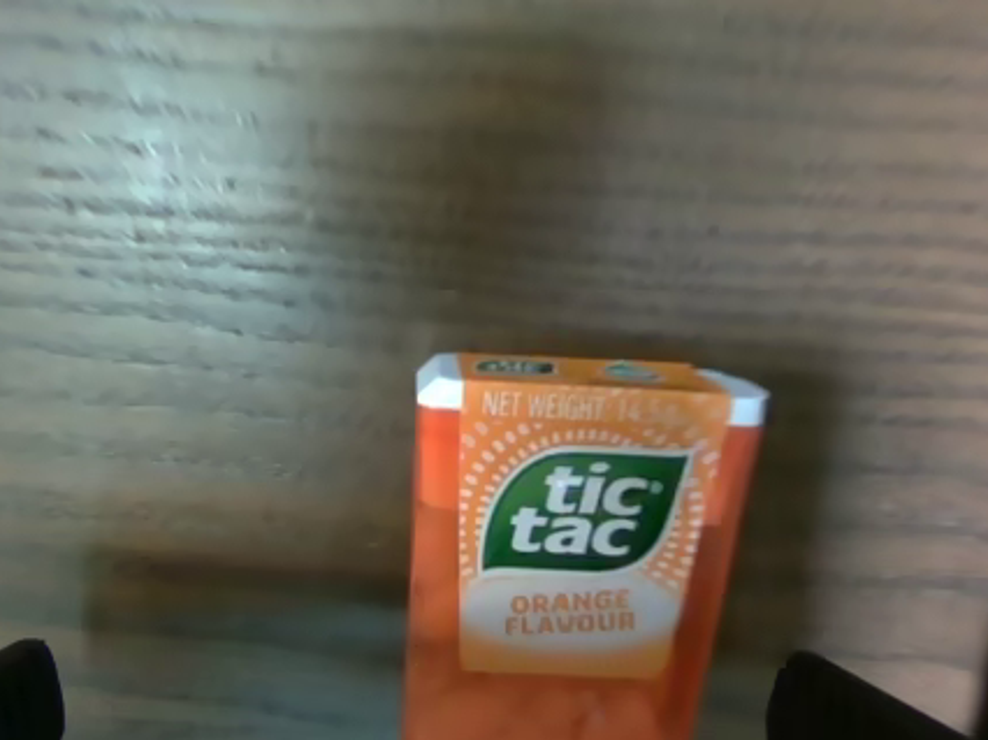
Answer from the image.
- gripper cam: up or down to line up with the orange box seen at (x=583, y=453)?
- Per the wrist feed, pointing the jaws at the orange box needs a move up.
- Before grasping the orange box, does the gripper need to go left? Answer yes or no.
- No
